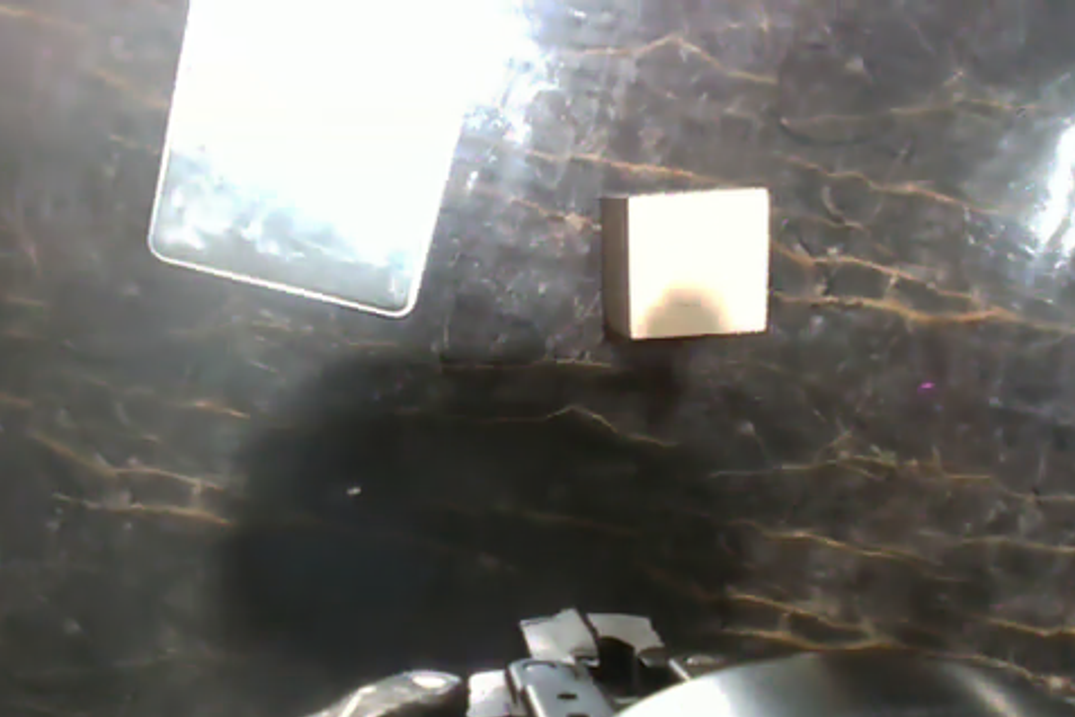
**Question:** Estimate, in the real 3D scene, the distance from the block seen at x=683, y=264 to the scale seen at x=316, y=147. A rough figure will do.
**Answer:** 15 cm.

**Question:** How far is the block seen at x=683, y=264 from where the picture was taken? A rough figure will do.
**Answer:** 36 cm.

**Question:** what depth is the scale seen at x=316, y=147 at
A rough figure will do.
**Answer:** 39 cm.

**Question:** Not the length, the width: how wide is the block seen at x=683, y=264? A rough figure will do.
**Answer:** 6 cm.

